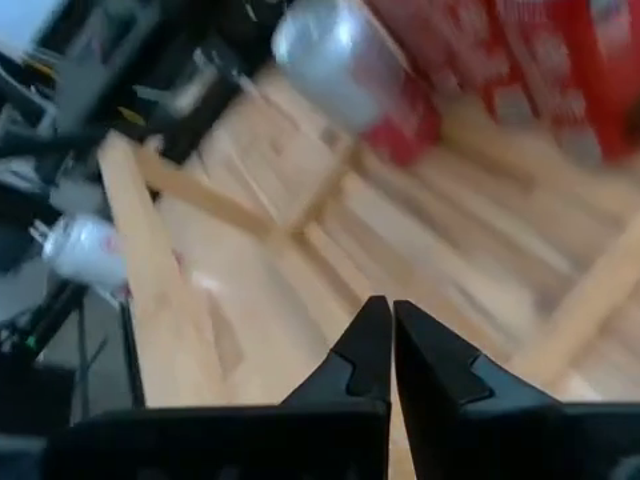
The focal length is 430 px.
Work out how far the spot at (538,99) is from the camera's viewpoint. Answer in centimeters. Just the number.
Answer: 21
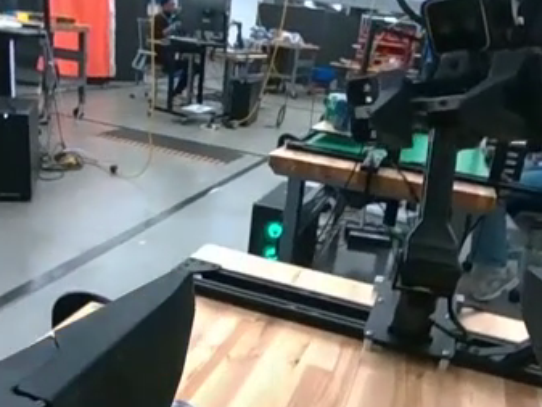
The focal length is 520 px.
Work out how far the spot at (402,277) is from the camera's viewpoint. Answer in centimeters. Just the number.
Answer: 70
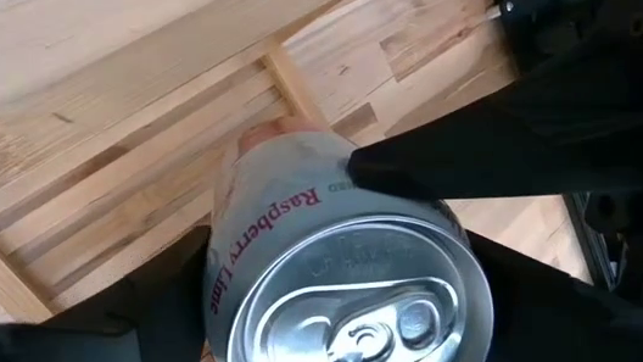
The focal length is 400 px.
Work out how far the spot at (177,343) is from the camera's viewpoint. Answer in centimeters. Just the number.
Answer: 8
